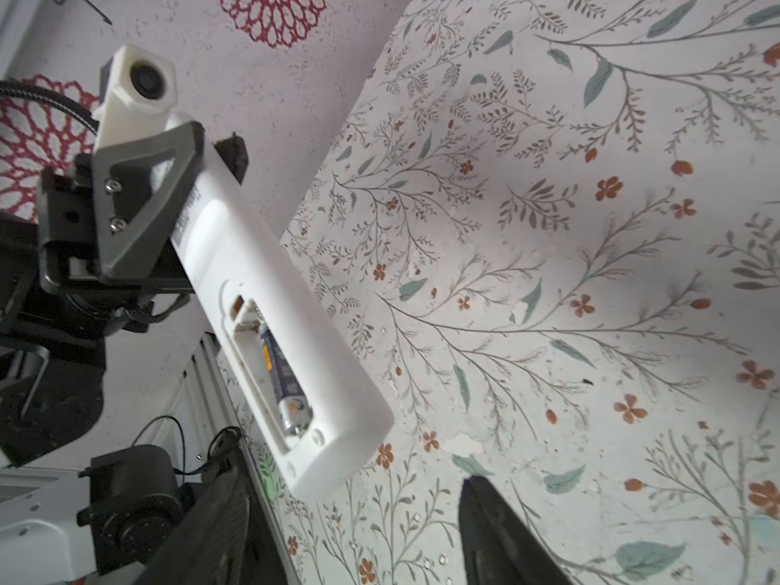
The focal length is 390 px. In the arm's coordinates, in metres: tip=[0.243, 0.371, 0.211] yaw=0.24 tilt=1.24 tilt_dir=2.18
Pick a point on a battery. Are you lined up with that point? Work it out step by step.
Battery: pixel (296, 413)
Where the gripper would land if lowered vertically: (611, 534)
Error right in the picture ≈ -0.028 m
Error up in the picture ≈ 0.025 m
Picture right, in the arm's axes = (cos(yaw), sin(yaw)) = (cos(0.24), sin(0.24)) = (0.971, 0.238)
Picture up, in the arm's axes = (-sin(yaw), cos(yaw)) = (-0.238, 0.971)
Move = error right × picture right + error up × picture up = -0.028 × (0.971, 0.238) + 0.025 × (-0.238, 0.971) = (-0.033, 0.018) m
New position = tip + move = (0.243, 0.371) + (-0.033, 0.018) = (0.210, 0.389) m
Distance to move = √((-0.033)² + 0.018²) = 0.038 m
Lined up (within 0.02 m)? 0.038 ≥ 0.02, so no
